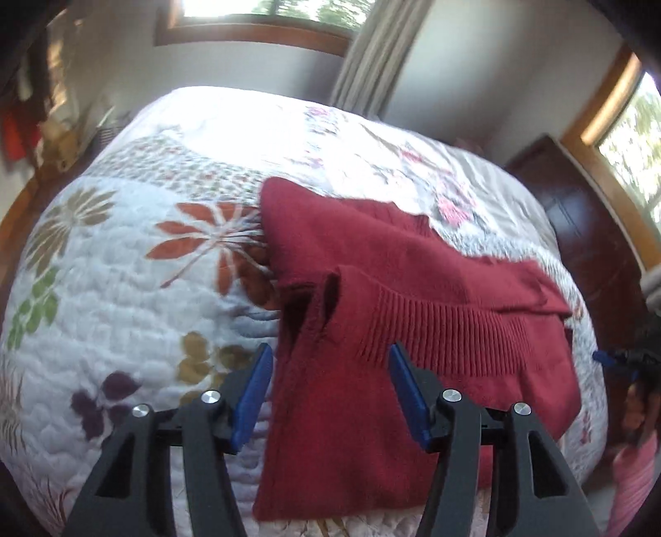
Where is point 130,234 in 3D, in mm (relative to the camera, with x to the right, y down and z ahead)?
(-173, -40, 166)

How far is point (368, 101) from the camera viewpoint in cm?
133.8

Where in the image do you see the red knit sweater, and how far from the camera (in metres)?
(413,298), 0.229 metres

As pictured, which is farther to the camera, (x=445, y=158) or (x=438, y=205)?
(x=445, y=158)

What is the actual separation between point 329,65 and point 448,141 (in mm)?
1052

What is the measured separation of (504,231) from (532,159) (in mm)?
902

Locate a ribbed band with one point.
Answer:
[434, 326]

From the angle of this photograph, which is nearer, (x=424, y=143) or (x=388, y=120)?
(x=424, y=143)

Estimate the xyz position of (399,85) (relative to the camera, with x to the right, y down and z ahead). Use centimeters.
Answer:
(44.7, -127.4, 123.8)

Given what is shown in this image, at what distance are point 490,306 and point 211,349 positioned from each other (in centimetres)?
28.1

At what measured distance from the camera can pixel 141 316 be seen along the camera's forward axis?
14.7 cm

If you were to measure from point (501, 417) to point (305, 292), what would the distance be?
149 millimetres

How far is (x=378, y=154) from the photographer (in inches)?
32.70

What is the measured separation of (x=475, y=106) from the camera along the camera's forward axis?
4.318 feet

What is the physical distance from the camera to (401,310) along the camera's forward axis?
21.3 cm

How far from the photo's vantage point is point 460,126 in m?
1.479

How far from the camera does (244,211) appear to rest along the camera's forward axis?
0.792ft

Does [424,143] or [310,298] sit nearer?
[310,298]

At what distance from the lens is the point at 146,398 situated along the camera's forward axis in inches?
4.89
